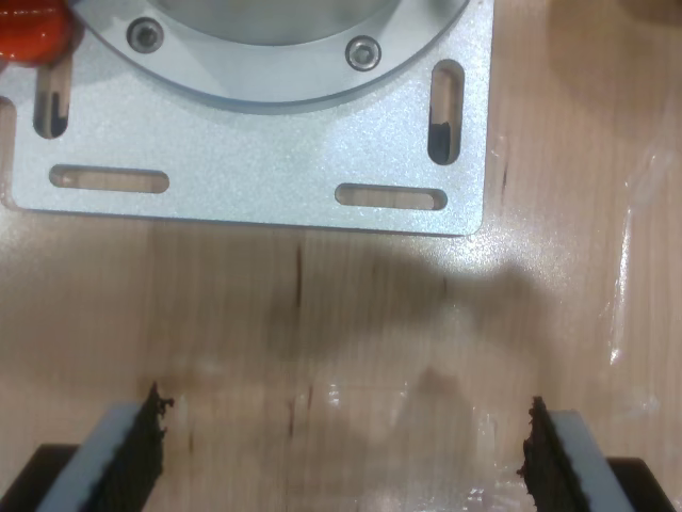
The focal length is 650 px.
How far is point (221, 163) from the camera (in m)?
0.173
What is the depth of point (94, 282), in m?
0.176
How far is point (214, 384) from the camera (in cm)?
17.9
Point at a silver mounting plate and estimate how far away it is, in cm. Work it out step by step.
Position in the image: (238, 168)
Endpoints: (14, 155), (487, 116)
Span in pixels = √((487 − 14)² + (155 − 116)²) = 475 px
True span ≈ 12.5 cm
Depth = focal length × true span ÷ span in pixels = 650 × 12.5 ÷ 475 = 17.1 cm
